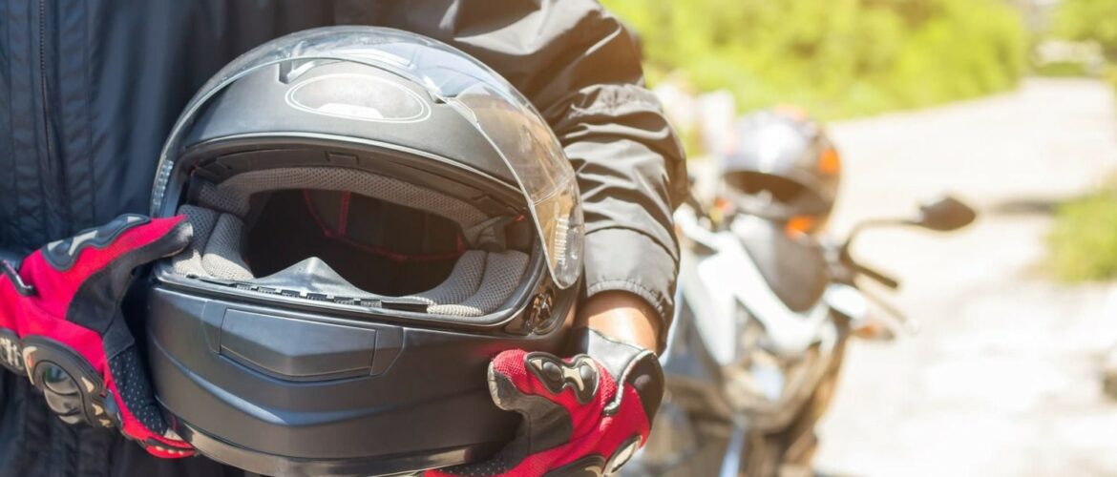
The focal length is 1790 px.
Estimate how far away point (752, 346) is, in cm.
309.5
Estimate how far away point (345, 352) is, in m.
1.55
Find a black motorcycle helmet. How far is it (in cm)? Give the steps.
Pixel: (782, 169)
Edges: (742, 117), (825, 223)
Span in the image = √((825 - 742)² + (223 - 117)²) = 135 px
Actual span ≈ 26.0 cm
Depth = focal length · actual span / span in the image = 1790 · 26.0 / 135 = 344.7 cm
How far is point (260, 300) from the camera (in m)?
1.57
